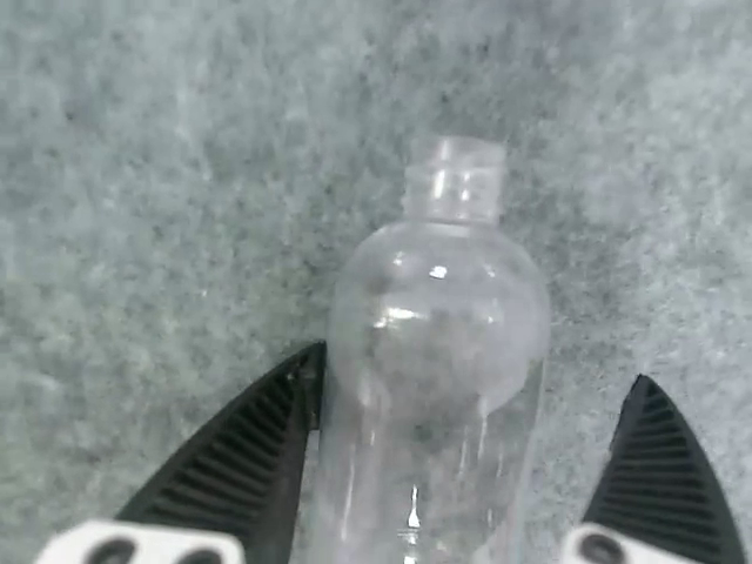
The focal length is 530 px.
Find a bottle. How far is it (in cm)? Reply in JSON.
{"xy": [440, 322], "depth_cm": 11.6}
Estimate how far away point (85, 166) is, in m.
0.11
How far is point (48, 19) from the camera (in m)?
0.11
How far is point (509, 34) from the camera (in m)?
0.12
